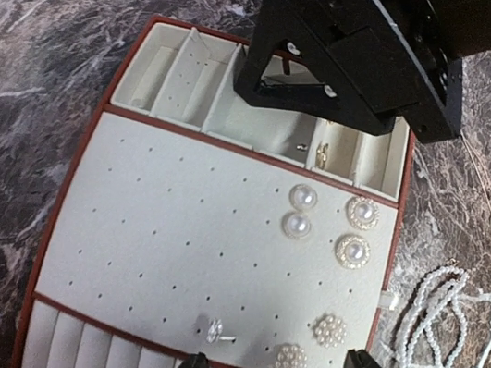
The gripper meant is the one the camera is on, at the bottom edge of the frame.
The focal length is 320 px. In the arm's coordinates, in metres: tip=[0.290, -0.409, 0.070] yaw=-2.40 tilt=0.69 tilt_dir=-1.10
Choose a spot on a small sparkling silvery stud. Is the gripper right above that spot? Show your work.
Small sparkling silvery stud: at (291, 359)
Going straight down, the gripper lands at: (262, 348)
Offset right in the picture ~ 0.012 m
Offset up in the picture ~ -0.006 m
Picture right, in the arm's axes = (cos(yaw), sin(yaw)) = (cos(-2.40), sin(-2.40)) = (-0.737, -0.675)
Picture up, in the arm's axes = (-sin(yaw), cos(yaw)) = (0.675, -0.737)
Move = offset right * picture right + offset up * picture up = 0.012 * (-0.737, -0.675) + (-0.006) * (0.675, -0.737) = (-0.013, -0.004) m
Target = tip + move = (0.290, -0.409) + (-0.013, -0.004) = (0.277, -0.413) m
Distance to move = sqrt((-0.013)**2 + (-0.004)**2) = 0.014 m
Lined up (within 0.02 m)? 0.014 < 0.02, so yes
